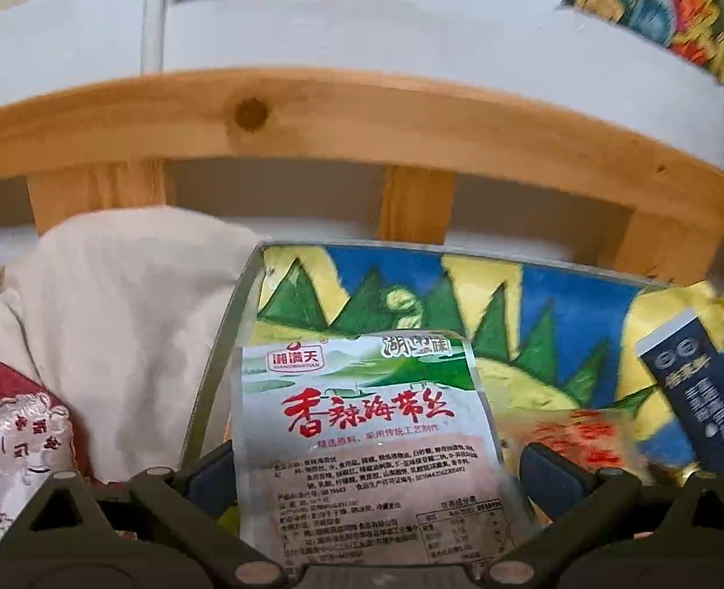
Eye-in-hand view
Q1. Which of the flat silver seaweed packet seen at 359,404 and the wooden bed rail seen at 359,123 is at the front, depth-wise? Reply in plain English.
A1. Of the wooden bed rail seen at 359,123 and the flat silver seaweed packet seen at 359,404, the one nearer the lens is the flat silver seaweed packet.

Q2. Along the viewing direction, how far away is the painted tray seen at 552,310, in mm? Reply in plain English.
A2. The depth at the painted tray seen at 552,310 is 271 mm.

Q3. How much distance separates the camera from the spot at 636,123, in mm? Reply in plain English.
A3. The spot at 636,123 is at a depth of 297 mm.

